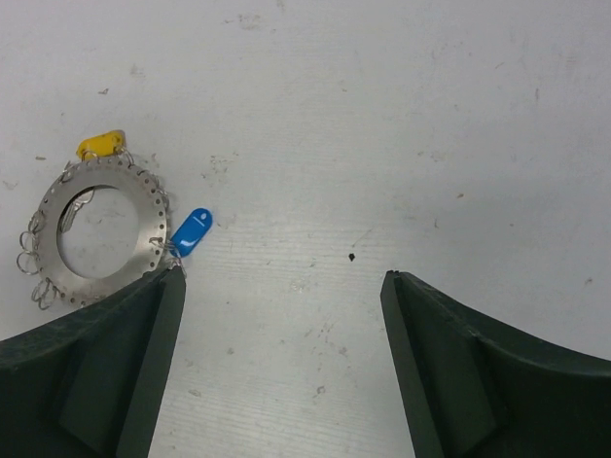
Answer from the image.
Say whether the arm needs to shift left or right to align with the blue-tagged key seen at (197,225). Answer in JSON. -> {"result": "left"}
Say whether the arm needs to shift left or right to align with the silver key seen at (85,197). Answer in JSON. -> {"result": "left"}
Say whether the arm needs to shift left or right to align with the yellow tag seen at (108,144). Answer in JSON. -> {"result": "left"}
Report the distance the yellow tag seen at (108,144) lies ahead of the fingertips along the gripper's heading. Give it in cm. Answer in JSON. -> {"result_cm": 23.1}
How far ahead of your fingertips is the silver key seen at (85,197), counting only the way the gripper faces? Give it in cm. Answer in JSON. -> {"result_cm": 19.5}
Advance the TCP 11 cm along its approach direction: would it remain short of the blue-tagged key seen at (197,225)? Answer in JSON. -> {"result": true}
